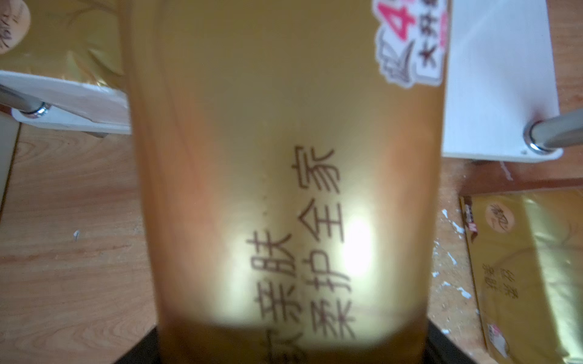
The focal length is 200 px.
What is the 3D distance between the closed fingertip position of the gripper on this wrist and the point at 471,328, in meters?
0.25

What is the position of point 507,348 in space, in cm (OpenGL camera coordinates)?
(20.5, -15.5, -19.6)

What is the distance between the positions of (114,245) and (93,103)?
0.557 ft

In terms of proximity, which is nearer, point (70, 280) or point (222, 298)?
point (222, 298)

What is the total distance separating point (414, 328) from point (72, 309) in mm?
336

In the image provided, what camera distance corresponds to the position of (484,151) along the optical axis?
180 mm

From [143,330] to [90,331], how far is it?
0.189 ft

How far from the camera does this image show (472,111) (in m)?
0.18

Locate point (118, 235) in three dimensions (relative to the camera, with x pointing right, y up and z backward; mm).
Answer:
(-202, -64, -233)

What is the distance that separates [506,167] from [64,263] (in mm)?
525

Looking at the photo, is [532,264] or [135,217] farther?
[135,217]

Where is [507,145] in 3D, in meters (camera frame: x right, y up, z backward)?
(0.189, 0.026, -0.181)

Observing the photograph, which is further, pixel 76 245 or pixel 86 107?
pixel 76 245

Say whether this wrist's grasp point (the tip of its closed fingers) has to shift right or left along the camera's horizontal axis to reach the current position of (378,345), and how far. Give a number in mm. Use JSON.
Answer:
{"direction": "right", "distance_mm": 21}

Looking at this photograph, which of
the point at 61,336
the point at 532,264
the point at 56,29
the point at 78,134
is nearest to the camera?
the point at 56,29

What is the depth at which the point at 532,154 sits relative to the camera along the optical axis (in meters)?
0.18

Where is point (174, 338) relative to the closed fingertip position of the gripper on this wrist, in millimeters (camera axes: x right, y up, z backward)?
(-33, 9, 40)

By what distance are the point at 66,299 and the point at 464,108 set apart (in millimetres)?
446

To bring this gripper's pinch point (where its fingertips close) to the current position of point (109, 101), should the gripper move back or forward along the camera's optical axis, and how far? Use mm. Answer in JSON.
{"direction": "forward", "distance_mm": 32}

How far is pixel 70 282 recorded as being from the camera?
226 millimetres

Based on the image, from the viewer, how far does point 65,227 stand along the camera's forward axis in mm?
235

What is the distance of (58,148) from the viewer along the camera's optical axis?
248 mm

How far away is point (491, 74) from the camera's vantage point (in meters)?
0.19

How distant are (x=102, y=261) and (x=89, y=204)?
0.211ft

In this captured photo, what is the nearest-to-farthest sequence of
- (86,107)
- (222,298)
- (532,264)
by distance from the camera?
(222,298) < (86,107) < (532,264)

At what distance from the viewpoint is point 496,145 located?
0.18 m

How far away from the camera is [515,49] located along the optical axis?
0.633ft
